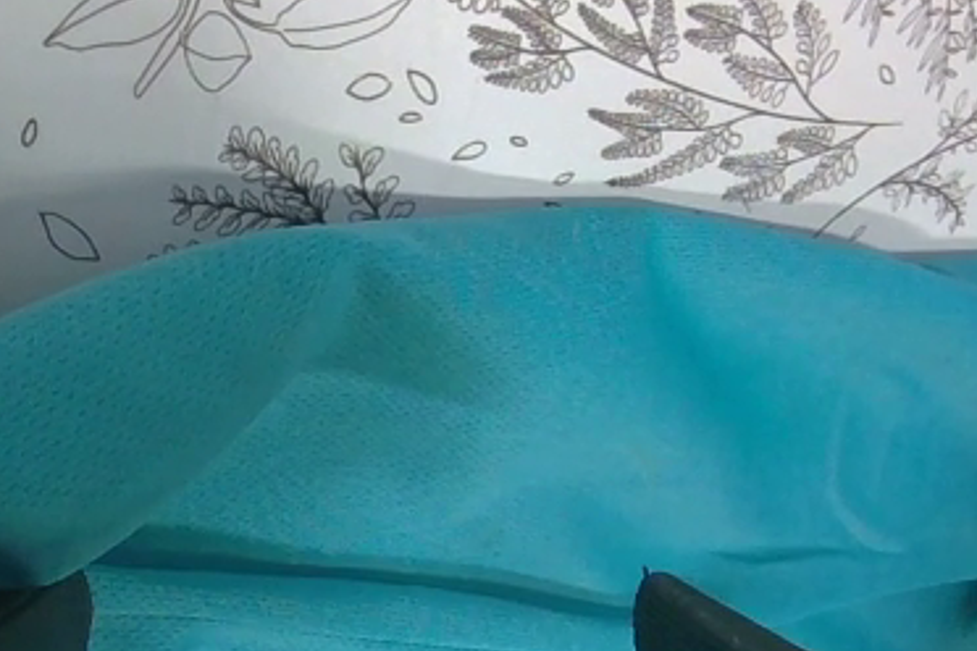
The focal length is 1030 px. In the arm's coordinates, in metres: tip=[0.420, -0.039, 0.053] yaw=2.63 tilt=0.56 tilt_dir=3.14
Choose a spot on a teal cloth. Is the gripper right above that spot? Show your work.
Teal cloth: at (363, 473)
Spot straight below the gripper: (269, 487)
Offset right in the picture ≈ 0.018 m
Offset up in the picture ≈ -0.003 m
Picture right, in the arm's axes = (cos(yaw), sin(yaw)) = (cos(2.63), sin(2.63)) = (-0.872, 0.490)
Picture up, in the arm's axes = (-sin(yaw), cos(yaw)) = (-0.490, -0.872)
Move = offset right × picture right + offset up × picture up = 0.018 × (-0.872, 0.490) + (-0.003) × (-0.490, -0.872) = (-0.014, 0.011) m
Goal = tip + move = (0.420, -0.039) + (-0.014, 0.011) = (0.406, -0.028) m
Length of the move = √((-0.014)² + 0.011²) = 0.018 m
Lined up (within 0.02 m)? 0.018 < 0.02, so yes
